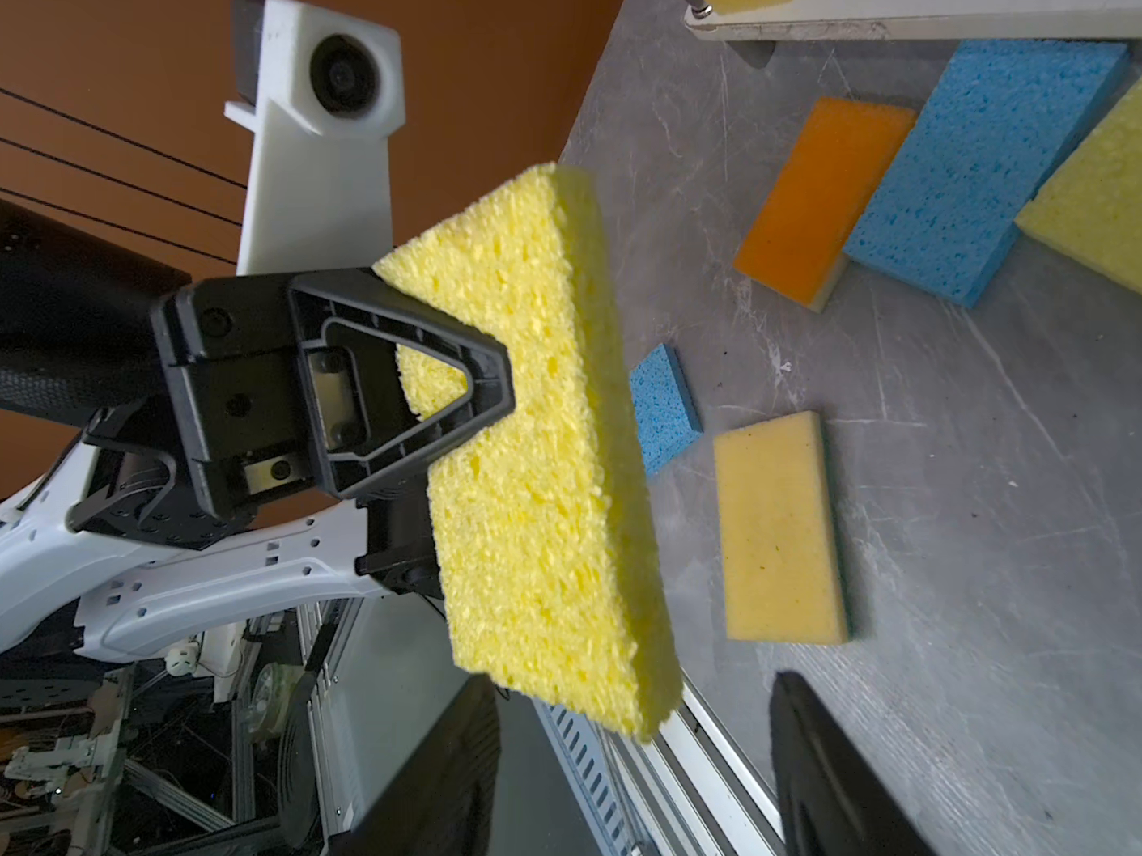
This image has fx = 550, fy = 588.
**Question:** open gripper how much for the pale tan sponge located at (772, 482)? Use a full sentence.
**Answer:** The real-world width of the pale tan sponge located at (772, 482) is close to 6.8 cm.

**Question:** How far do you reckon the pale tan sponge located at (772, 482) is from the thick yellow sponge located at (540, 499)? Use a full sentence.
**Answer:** From the pale tan sponge located at (772, 482) to the thick yellow sponge located at (540, 499) it is 21.1 cm.

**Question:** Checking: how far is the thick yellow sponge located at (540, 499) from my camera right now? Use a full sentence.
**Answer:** As far as I can tell, the thick yellow sponge located at (540, 499) is 13.5 cm from the camera.

